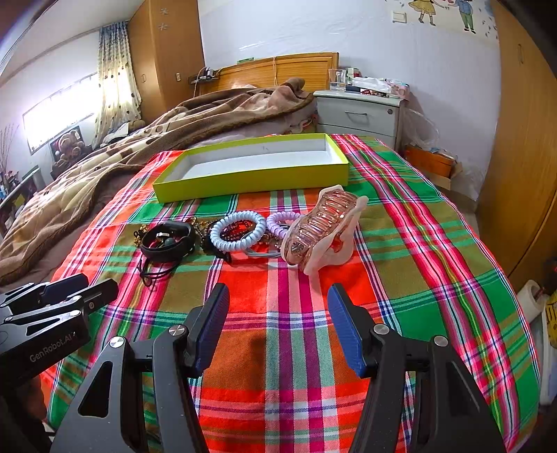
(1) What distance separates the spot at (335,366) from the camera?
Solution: 113 millimeters.
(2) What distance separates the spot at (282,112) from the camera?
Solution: 743 millimeters.
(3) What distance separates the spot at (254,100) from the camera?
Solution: 1041 millimeters.
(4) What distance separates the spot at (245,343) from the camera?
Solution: 129 millimeters.
